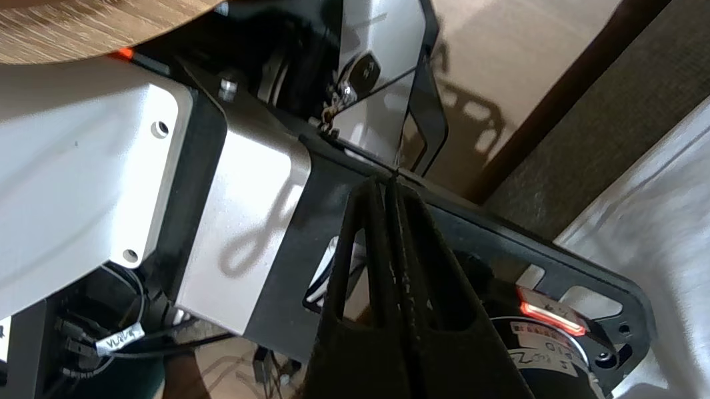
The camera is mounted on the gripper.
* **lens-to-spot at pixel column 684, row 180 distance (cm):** 35
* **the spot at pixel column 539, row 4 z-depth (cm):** 64
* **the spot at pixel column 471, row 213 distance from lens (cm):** 22
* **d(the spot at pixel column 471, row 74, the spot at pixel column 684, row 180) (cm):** 42
